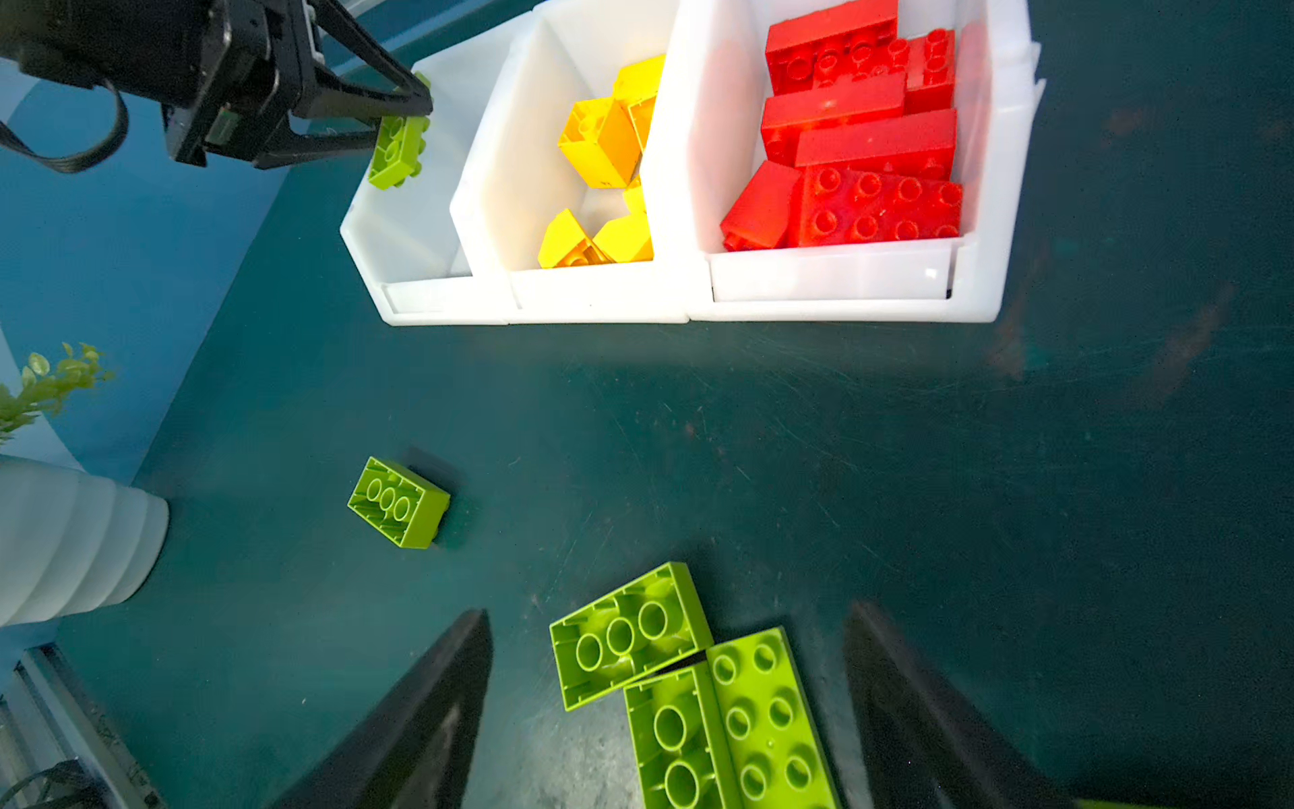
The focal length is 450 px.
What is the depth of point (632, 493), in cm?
23.0
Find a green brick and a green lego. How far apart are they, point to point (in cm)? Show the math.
Green brick: at (779, 762), depth ~ 15.8 cm
Green lego: at (644, 625), depth ~ 18.5 cm
Gap across the image ~ 5.7 cm
Depth gap = 18.5 - 15.8 = 2.7 cm
Straight-line distance = sqrt(gap across the image**2 + depth gap**2) = sqrt(5.7**2 + 2.7**2) = 6.3 cm
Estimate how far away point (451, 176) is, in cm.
35.8
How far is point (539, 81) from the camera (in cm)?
27.8
